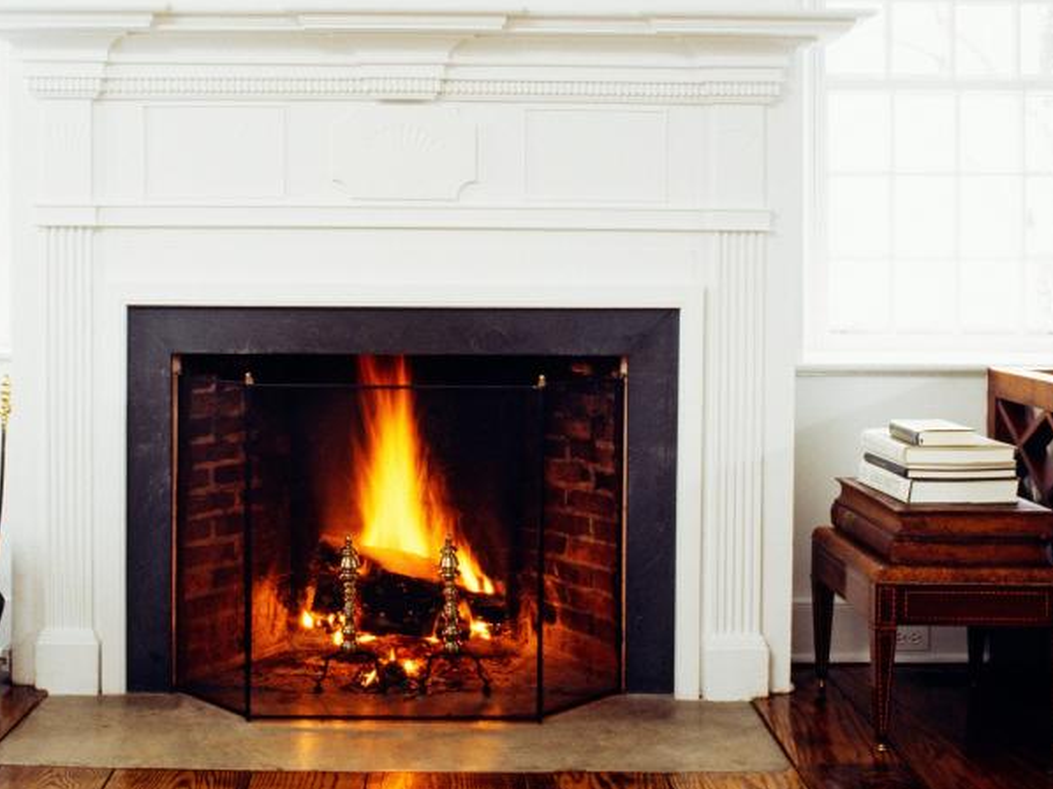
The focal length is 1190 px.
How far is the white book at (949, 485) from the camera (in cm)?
285.5
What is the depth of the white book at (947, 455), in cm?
287.7
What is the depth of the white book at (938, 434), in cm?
290.4
